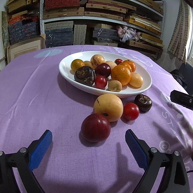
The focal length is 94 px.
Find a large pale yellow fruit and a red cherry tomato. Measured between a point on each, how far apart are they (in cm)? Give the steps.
Large pale yellow fruit: pixel (108, 107), depth ≈ 13.2 cm
Red cherry tomato: pixel (130, 111), depth ≈ 14.5 cm
Gap across the image ≈ 4.3 cm
Depth gap = 14.5 − 13.2 = 1.3 cm
Distance = √(gap across the image² + depth gap²) = √(4.3² + 1.3²) = 4.5 cm
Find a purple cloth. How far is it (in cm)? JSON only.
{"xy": [27, 107], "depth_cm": 16.8}
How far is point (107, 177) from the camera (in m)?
0.095
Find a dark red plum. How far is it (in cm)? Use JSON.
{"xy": [96, 127], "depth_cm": 11.1}
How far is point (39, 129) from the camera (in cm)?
13.8
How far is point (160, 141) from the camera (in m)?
0.128
